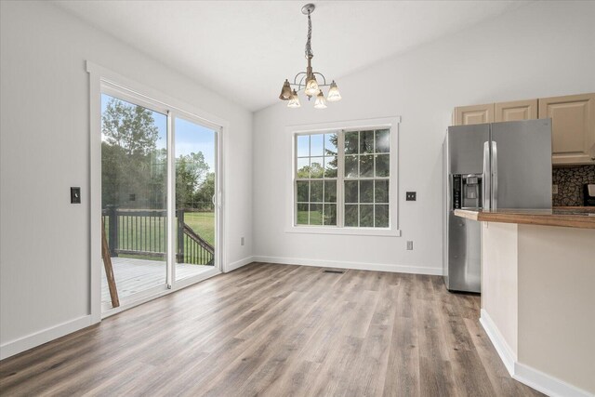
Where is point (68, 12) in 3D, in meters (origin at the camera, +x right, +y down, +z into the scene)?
(-1.79, -1.45, 2.50)

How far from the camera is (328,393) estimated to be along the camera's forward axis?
1.69 meters

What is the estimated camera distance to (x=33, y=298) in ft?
7.38

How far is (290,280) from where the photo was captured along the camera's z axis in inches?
162

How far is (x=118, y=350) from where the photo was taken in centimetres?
219

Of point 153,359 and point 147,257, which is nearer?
point 153,359

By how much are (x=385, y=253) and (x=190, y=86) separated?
3425 millimetres

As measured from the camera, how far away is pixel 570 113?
3.46 metres

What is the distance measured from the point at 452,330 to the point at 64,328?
9.89 feet

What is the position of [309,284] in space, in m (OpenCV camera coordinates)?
(0.14, 1.05, 3.94)

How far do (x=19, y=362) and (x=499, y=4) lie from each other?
5669 mm

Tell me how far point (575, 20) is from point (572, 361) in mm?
4107

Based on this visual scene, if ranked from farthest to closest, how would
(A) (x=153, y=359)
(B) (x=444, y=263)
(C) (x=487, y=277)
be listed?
(B) (x=444, y=263) → (C) (x=487, y=277) → (A) (x=153, y=359)

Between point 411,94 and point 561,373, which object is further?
point 411,94

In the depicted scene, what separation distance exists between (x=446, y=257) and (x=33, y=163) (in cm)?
404

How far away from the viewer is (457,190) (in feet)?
11.7

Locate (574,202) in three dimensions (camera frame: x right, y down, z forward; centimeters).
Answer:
(325, 4, 376)

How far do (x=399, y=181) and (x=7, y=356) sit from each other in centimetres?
434

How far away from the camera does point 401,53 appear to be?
449 centimetres

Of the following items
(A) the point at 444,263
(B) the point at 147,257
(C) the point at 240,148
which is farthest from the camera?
(C) the point at 240,148

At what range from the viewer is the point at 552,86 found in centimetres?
385

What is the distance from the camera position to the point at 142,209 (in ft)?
10.8

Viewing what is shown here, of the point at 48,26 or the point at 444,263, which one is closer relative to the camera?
the point at 48,26
